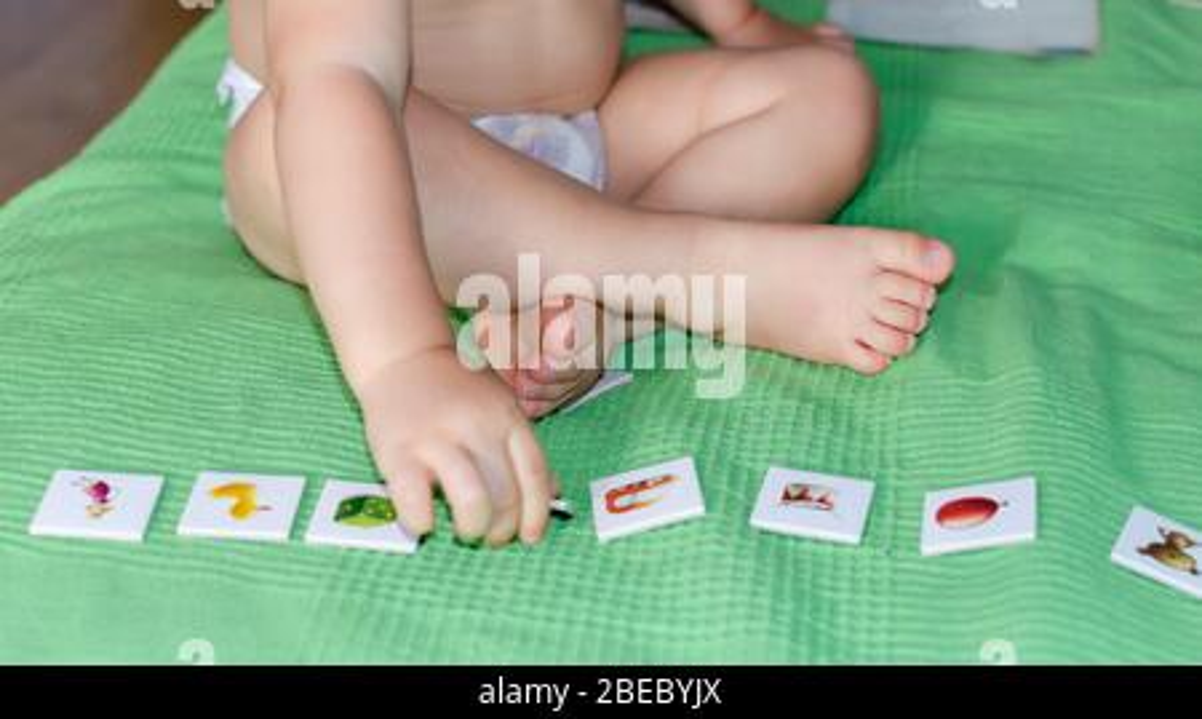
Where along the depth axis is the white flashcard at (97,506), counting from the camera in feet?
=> ~3.7 feet
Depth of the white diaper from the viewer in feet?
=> ~4.2 feet
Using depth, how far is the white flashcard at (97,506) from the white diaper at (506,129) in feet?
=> ~0.9 feet
